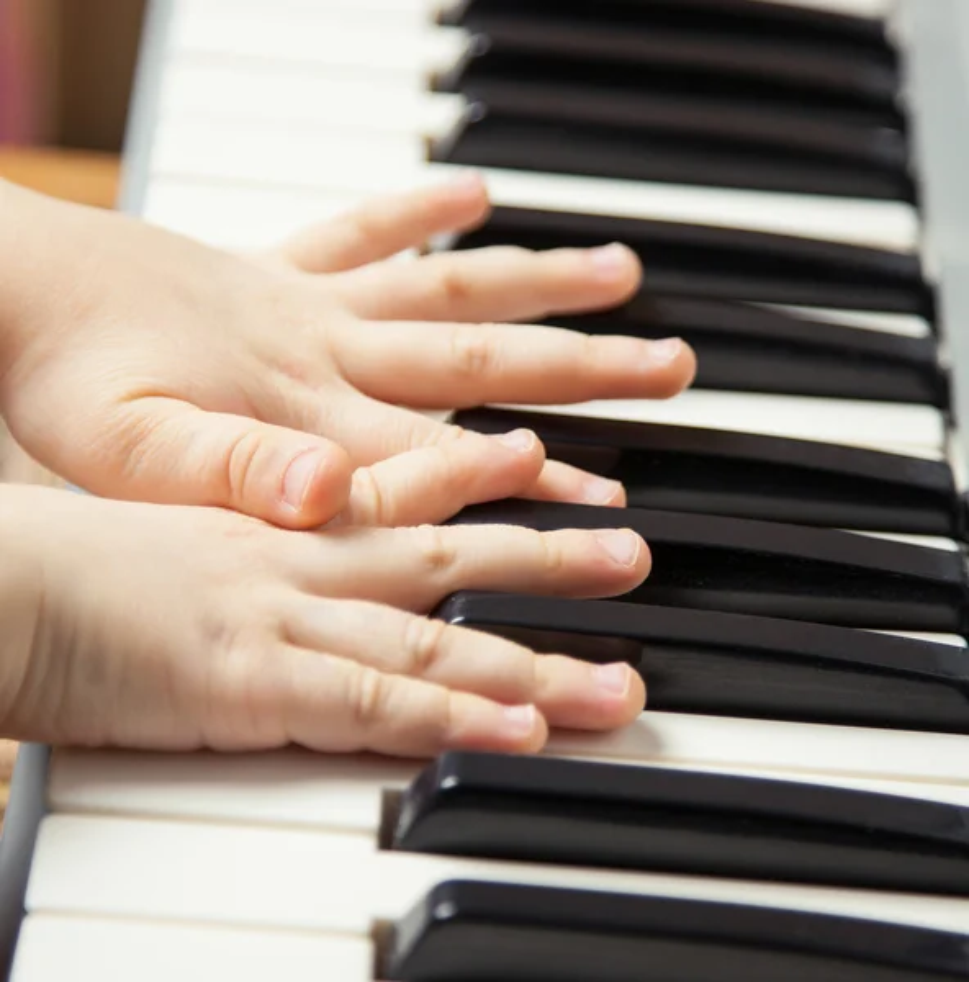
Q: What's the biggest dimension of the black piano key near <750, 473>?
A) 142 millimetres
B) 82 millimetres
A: B
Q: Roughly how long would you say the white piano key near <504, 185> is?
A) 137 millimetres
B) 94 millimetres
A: A
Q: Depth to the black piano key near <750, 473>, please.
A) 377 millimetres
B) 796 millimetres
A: A
